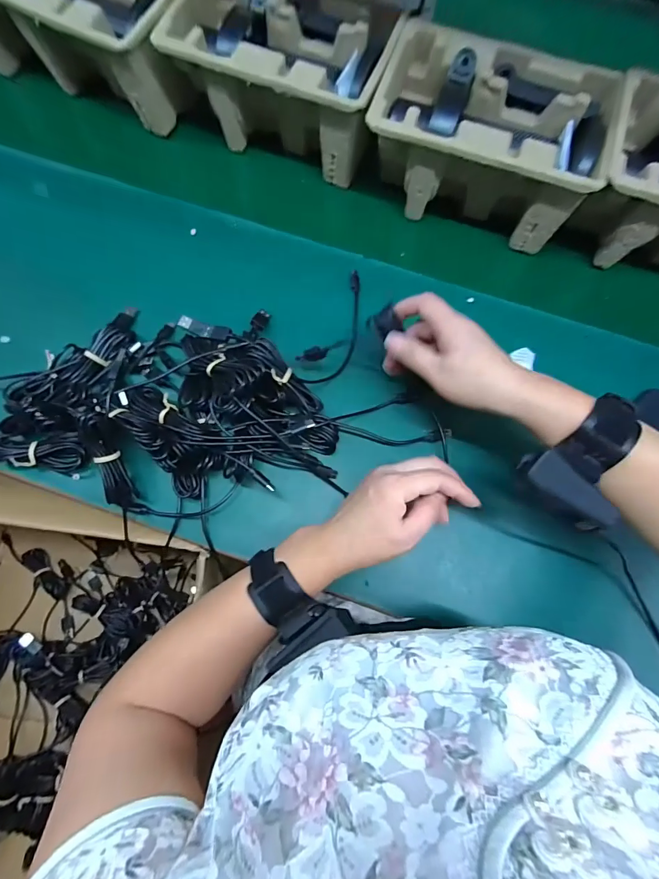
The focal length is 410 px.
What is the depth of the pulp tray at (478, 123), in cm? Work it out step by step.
Edges: (365, 114), (606, 179)
Physical size ≈ 26.4 cm
Size in pixels = √((606 - 365)² + (179 - 114)²) = 250 px
Distance from the camera = focal length × physical size / size in pixels = 410 × 26.4 / 250 = 43.3 cm
